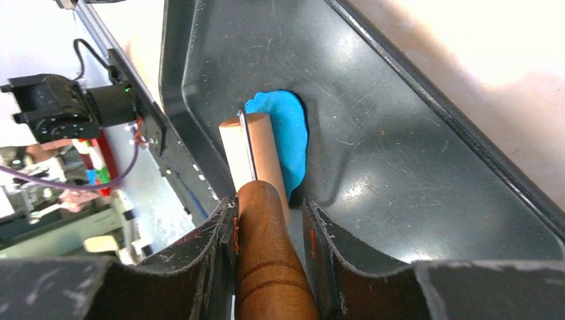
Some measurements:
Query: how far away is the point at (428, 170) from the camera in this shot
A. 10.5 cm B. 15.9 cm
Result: B.
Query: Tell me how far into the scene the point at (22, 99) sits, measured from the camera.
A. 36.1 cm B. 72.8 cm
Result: A.
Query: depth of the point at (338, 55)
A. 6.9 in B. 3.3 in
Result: A.
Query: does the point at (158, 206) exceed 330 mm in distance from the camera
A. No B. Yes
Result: B.
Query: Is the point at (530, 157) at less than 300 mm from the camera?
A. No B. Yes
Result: B.
